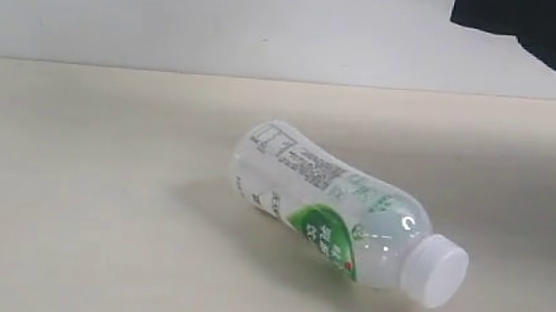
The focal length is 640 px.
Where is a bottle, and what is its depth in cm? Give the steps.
Location: (367, 225)
Edge pixels: (321, 251), (375, 179)
Apparent span = sqrt((375 - 321)^2 + (251 - 179)^2) = 90 px
Real span: about 5.6 cm
Depth = focal length * real span / apparent span = 640 * 5.6 / 90 = 39.8 cm
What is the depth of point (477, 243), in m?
0.466
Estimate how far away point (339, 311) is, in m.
0.403
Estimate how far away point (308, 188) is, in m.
0.416
